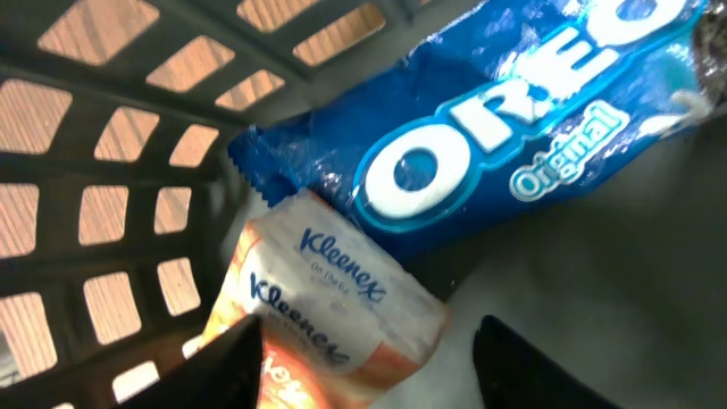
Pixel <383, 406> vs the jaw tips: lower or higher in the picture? lower
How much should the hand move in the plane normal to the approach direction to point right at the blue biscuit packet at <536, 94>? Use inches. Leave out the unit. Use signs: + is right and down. (1.8, -2.2)
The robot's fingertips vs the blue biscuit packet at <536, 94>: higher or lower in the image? lower
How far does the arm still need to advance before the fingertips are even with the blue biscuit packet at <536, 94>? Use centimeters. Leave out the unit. 2.7
